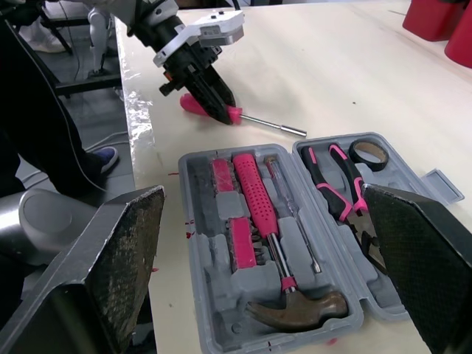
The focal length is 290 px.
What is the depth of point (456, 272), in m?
0.060
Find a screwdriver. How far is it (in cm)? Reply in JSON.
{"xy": [189, 103], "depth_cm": 37.2}
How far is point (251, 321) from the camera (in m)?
0.210
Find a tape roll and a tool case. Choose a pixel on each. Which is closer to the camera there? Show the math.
Tape roll: at (372, 149), depth ≈ 32.6 cm
Tool case: at (223, 290), depth ≈ 22.1 cm
Comparison: 22.1 < 32.6
Answer: tool case
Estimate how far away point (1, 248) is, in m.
0.320
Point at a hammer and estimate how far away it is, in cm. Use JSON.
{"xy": [302, 315], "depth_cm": 20.6}
